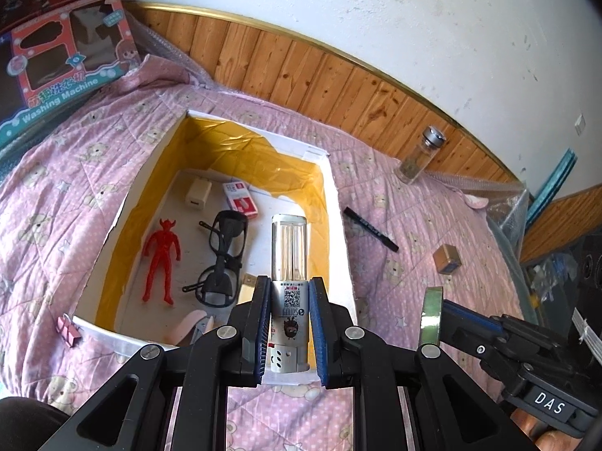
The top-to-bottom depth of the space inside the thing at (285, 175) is 12cm.
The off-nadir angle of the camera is 45 deg.
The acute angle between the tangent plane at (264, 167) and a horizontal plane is 90 deg.
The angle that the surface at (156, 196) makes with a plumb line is 4 deg.
